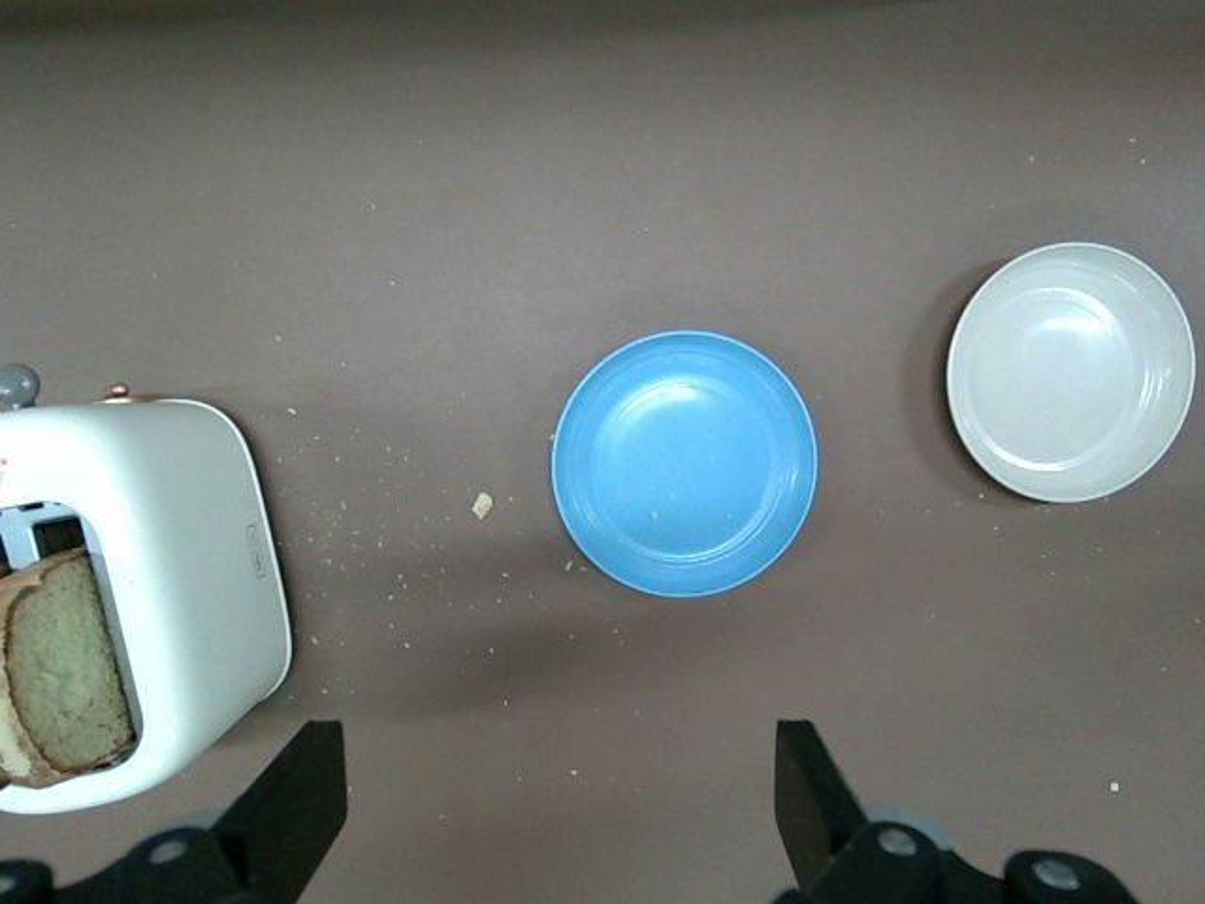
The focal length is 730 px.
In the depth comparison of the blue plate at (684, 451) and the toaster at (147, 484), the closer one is the toaster.
